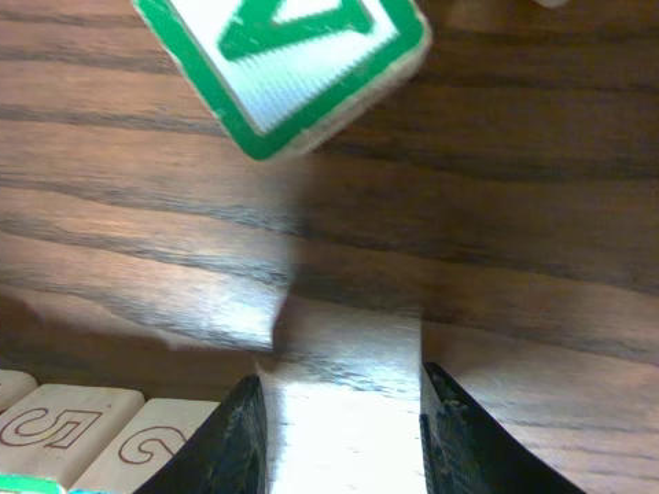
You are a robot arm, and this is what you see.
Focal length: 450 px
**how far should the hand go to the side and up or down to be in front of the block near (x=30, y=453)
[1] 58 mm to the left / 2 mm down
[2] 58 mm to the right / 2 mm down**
1

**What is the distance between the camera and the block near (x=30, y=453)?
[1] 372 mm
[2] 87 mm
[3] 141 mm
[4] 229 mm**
2

